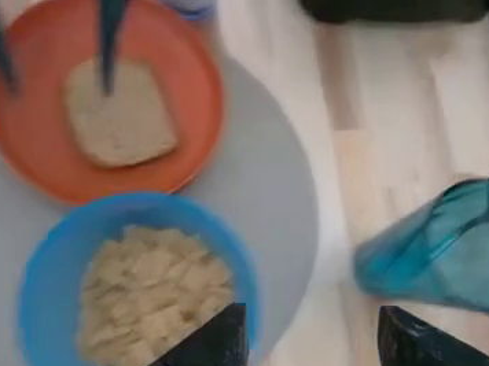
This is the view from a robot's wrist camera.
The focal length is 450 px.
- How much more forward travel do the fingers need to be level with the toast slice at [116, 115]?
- 307 millimeters
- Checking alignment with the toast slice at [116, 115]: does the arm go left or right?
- left
